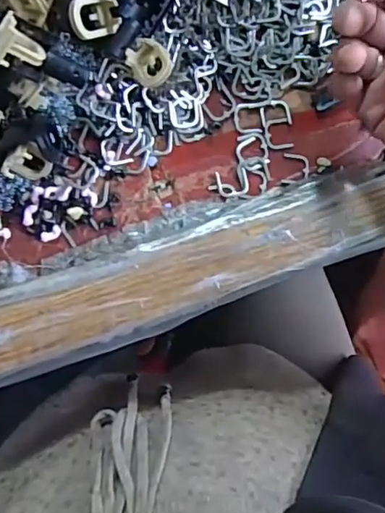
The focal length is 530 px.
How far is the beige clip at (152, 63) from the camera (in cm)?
30.2
